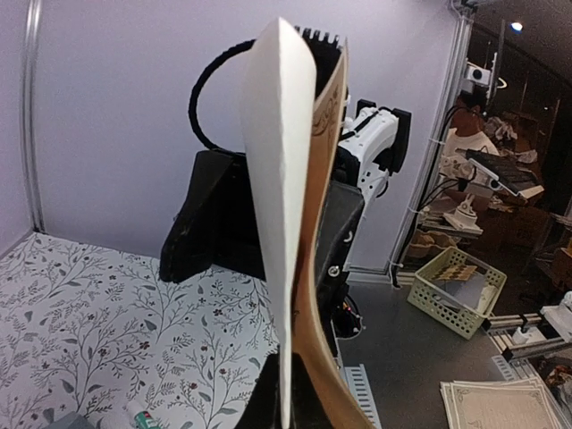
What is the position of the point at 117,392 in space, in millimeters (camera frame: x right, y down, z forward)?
(-246, 270, 352)

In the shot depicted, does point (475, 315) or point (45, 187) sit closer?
point (475, 315)

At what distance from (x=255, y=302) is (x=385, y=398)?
32.4cm

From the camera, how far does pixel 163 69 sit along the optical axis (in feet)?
1.892

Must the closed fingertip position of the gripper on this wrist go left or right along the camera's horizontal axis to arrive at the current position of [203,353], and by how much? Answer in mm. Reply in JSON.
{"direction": "left", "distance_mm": 136}

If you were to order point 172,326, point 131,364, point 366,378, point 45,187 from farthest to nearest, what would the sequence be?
point 45,187 → point 172,326 → point 366,378 → point 131,364

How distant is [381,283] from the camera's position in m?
0.755

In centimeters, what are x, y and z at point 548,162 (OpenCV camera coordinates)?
(392.4, -71.9, 329.9)

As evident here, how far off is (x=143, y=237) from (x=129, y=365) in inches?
15.43

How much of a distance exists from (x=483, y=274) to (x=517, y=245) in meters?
3.410

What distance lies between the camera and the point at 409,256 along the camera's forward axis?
2.771 feet

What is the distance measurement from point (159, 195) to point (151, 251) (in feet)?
0.541

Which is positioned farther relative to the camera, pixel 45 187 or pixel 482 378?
pixel 45 187

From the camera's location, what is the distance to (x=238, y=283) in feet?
2.182

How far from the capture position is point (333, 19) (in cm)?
54.8

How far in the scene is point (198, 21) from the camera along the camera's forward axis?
0.539 meters

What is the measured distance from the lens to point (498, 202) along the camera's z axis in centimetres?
286.3

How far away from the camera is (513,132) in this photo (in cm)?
317.9

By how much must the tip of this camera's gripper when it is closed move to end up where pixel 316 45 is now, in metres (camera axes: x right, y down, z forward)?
(0.016, -0.132, 0.039)

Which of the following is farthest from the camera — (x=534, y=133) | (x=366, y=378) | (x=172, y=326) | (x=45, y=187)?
(x=534, y=133)

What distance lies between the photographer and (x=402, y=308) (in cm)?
66.9

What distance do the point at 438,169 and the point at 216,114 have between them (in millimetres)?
533

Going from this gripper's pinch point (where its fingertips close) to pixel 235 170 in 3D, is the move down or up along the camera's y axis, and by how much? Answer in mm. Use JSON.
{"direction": "up", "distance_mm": 74}

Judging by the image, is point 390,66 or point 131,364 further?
point 390,66

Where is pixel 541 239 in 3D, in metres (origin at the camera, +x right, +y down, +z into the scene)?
(2.779, 0.305, 2.469)

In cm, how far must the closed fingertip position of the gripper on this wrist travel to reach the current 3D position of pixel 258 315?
51.7

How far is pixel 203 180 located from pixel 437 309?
2.223 feet
